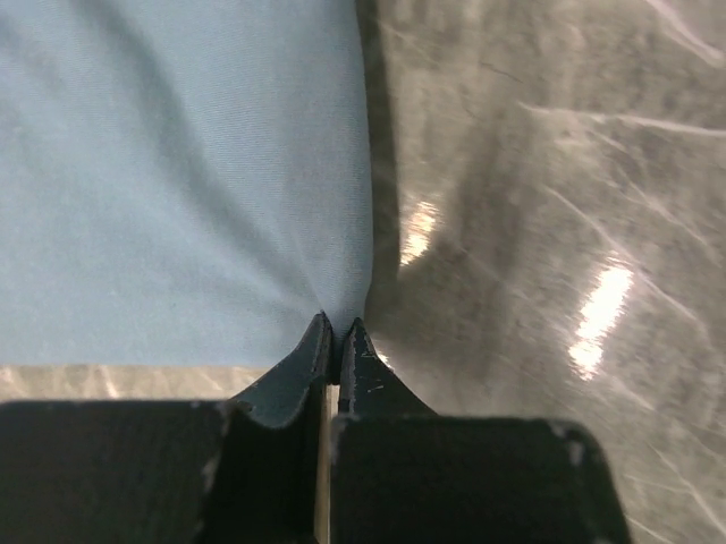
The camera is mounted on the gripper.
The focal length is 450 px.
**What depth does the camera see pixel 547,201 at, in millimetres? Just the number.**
132

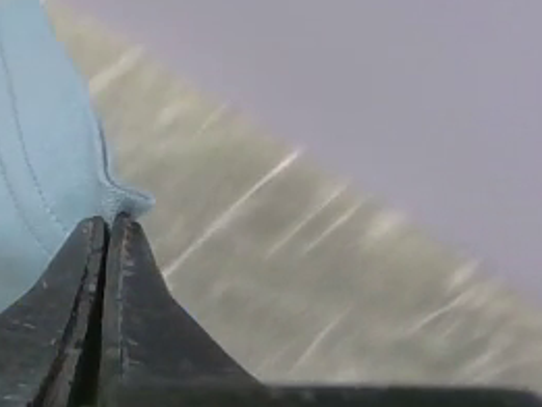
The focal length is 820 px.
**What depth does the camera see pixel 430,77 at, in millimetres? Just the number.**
535

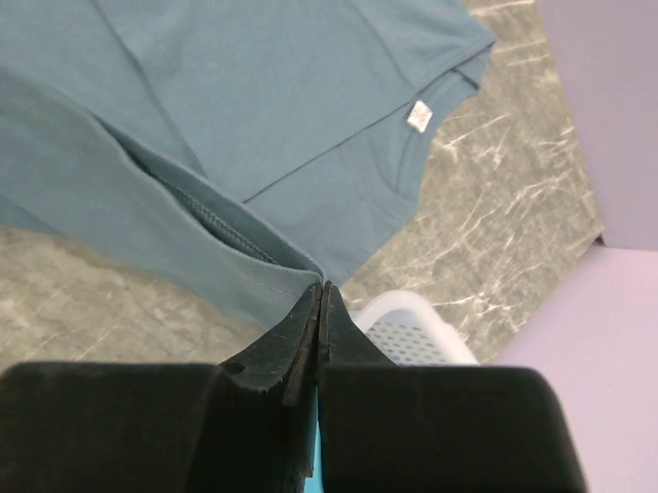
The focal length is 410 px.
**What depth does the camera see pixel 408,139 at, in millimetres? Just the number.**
391

